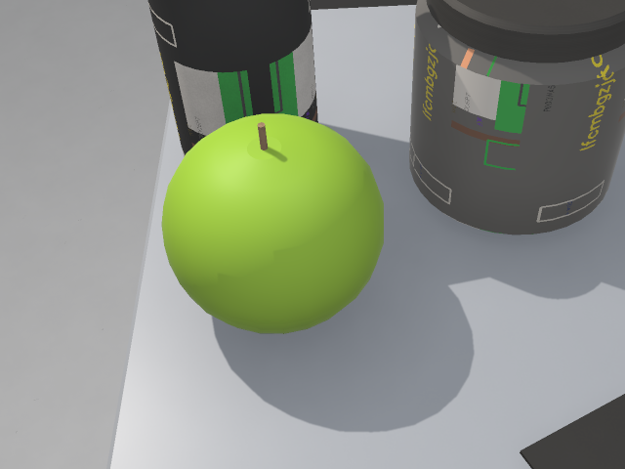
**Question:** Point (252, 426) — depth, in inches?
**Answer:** 11.7

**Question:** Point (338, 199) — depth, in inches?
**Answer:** 11.0

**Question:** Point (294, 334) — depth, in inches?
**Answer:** 12.7

